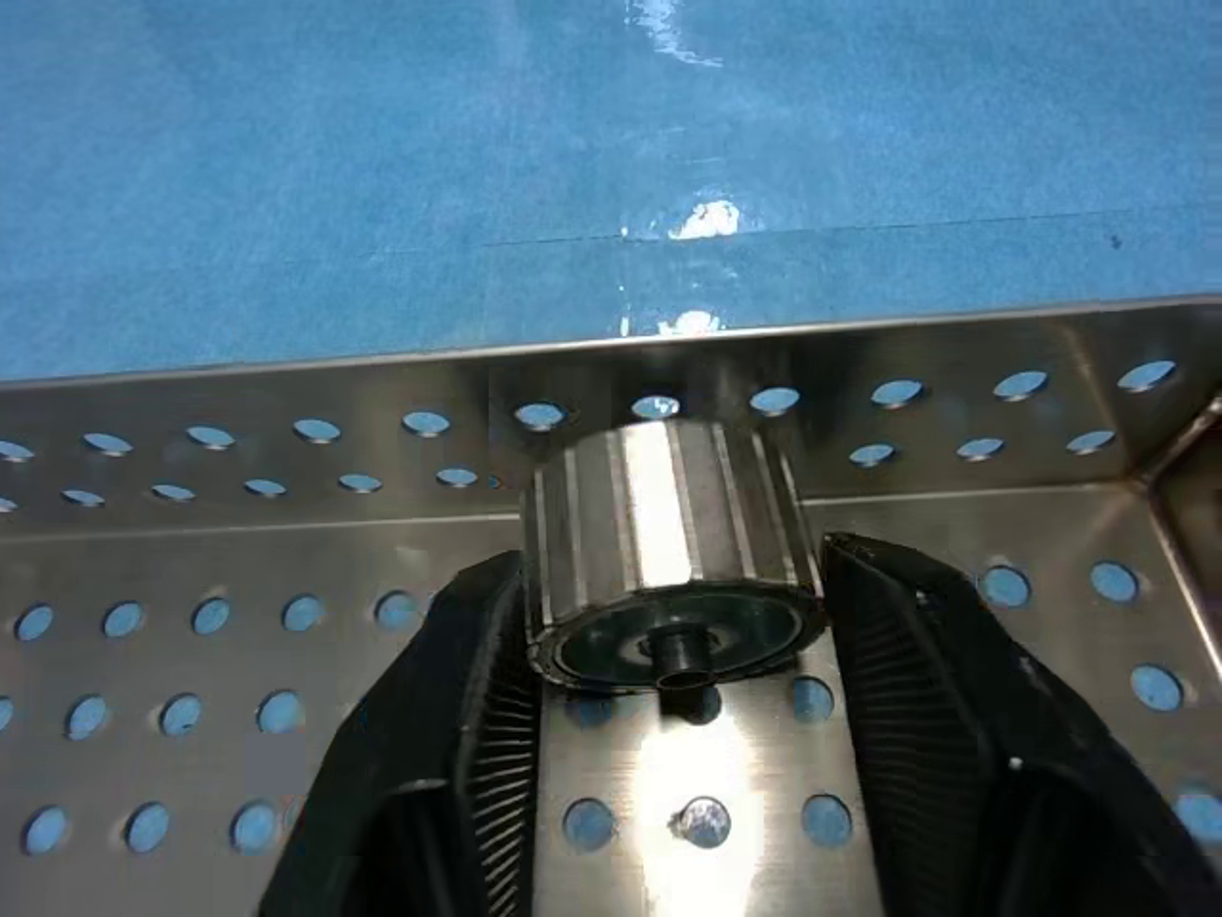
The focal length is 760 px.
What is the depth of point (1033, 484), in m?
0.12
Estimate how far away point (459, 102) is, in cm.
21.6
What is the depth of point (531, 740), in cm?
9.0
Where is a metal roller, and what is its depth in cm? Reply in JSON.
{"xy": [673, 577], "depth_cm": 8.4}
